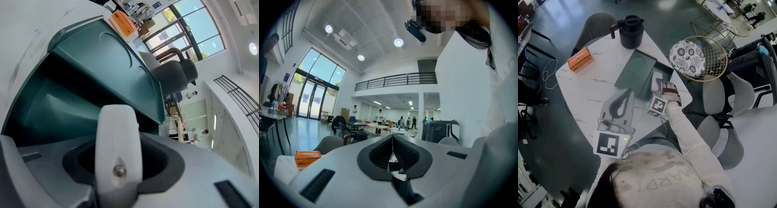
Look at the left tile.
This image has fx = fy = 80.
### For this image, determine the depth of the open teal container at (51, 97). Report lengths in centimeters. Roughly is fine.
9 centimeters

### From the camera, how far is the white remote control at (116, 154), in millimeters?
71 millimeters

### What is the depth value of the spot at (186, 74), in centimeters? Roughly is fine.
26 centimeters

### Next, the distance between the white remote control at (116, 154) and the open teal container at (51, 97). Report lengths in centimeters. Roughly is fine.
11 centimeters

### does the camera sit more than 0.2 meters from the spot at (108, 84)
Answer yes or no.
no

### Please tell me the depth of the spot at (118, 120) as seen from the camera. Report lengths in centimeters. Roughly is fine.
9 centimeters

